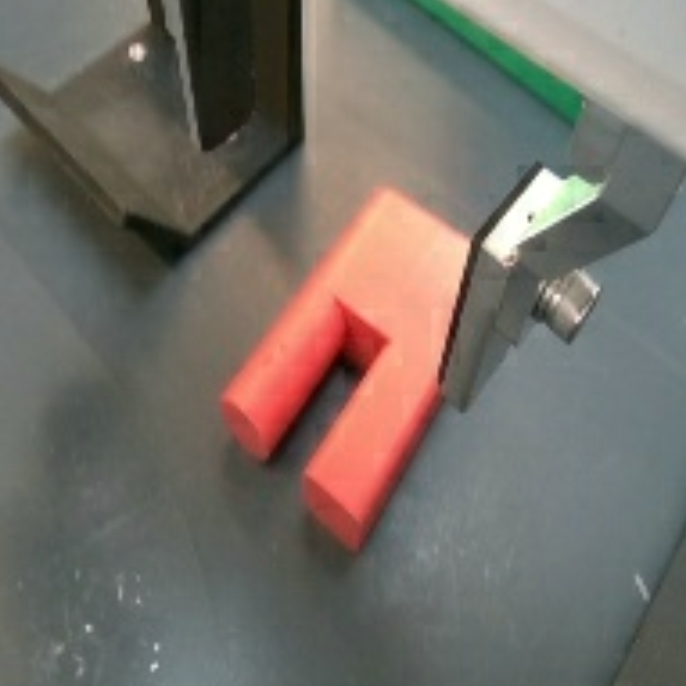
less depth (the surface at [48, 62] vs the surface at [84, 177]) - the surface at [84, 177]
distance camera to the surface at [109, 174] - 23.9cm
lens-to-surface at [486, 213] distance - 27.0cm
